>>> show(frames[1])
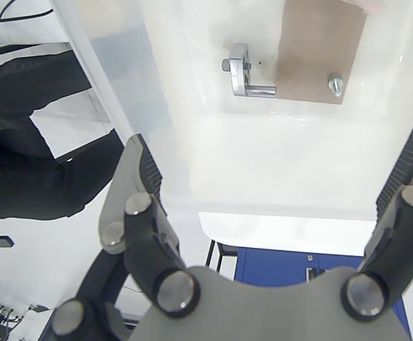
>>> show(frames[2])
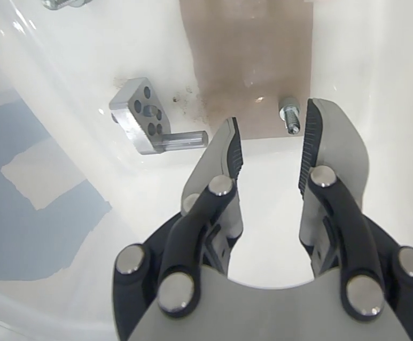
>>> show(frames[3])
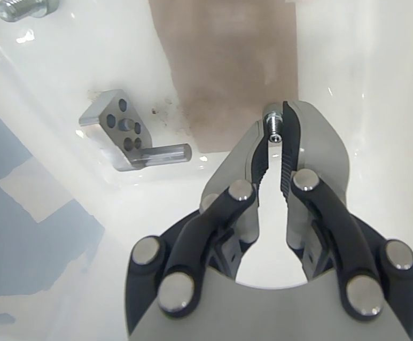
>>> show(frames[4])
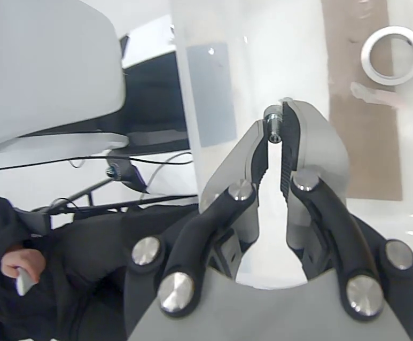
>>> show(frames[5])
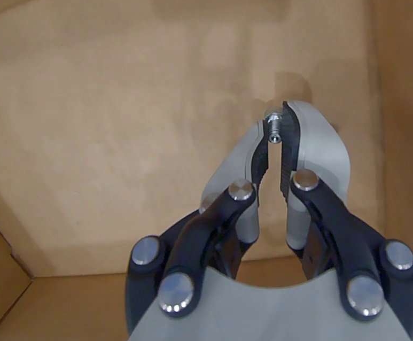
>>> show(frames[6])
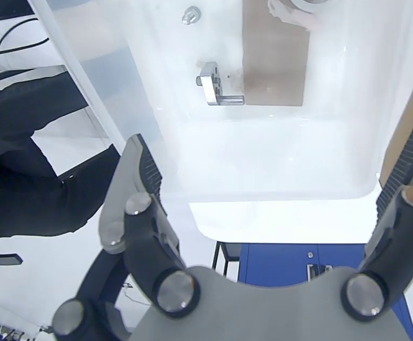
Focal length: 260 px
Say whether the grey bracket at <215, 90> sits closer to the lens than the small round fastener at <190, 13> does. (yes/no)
No.
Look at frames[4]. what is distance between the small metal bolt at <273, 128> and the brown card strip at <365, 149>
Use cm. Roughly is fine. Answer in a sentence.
A string stretched from the small metal bolt at <273, 128> to the brown card strip at <365, 149> would measure 15 cm.
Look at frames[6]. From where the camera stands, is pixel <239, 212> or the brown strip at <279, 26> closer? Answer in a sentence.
Comparing how far pixel <239, 212> and the brown strip at <279, 26> are from the camera, the nearer is the brown strip at <279, 26>.
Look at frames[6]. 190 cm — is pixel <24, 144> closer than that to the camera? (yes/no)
Yes.
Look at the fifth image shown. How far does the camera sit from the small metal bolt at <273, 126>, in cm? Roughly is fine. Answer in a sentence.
The distance between the lens and the small metal bolt at <273, 126> is 12 cm.
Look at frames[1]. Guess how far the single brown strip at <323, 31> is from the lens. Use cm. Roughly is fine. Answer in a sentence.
The depth of the single brown strip at <323, 31> is 16 cm.
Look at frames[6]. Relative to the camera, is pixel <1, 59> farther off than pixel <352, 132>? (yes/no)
Yes.
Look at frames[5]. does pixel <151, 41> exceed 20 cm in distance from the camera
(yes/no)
No.
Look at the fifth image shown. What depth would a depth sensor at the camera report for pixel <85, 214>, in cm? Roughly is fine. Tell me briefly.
Measured from the camera, pixel <85, 214> is 21 cm away.
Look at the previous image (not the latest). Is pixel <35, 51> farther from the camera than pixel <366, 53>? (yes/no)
Yes.
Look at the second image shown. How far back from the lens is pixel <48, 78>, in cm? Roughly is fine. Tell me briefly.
The camera sees pixel <48, 78> at a depth of 15 cm.
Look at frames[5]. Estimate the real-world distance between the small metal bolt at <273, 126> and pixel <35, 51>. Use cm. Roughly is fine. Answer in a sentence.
The straight-line distance between the small metal bolt at <273, 126> and pixel <35, 51> is 14 cm.
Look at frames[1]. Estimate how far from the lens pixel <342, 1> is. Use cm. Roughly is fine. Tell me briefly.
The depth of pixel <342, 1> is 14 cm.
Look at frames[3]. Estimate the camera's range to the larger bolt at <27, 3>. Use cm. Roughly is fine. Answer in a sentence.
The z-distance from the camera to the larger bolt at <27, 3> is 9 cm.
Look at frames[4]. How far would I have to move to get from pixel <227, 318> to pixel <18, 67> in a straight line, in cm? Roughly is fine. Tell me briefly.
distance from pixel <227, 318> to pixel <18, 67> is roughly 30 cm
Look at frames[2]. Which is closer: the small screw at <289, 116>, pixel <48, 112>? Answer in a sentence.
Between the small screw at <289, 116> and pixel <48, 112>, the lens is nearest to the small screw at <289, 116>.
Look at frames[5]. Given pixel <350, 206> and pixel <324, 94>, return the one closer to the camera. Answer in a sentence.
Looking at pixel <350, 206> and pixel <324, 94>, what sits nearer the lens is pixel <324, 94>.
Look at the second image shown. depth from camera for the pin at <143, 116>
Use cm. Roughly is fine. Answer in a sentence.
Relative to the camera, the pin at <143, 116> sits at a depth of 13 cm.
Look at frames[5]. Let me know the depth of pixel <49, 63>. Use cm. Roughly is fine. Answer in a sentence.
Relative to the camera, pixel <49, 63> sits at a depth of 15 cm.
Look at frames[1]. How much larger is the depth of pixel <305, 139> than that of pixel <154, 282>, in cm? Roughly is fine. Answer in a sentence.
The depth gap between pixel <154, 282> and the farther pixel <305, 139> is 17 cm.
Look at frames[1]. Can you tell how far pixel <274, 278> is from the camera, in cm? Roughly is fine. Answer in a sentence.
From where the picture was taken, pixel <274, 278> is about 100 cm away.
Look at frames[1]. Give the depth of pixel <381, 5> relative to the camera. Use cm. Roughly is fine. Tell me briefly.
Pixel <381, 5> appears at a camera distance of 14 cm.
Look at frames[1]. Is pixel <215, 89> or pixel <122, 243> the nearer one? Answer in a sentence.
Between pixel <215, 89> and pixel <122, 243>, the one that comes first in depth is pixel <122, 243>.
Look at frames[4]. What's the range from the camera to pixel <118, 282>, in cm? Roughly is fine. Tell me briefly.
Pixel <118, 282> has a depth from the camera of 102 cm.
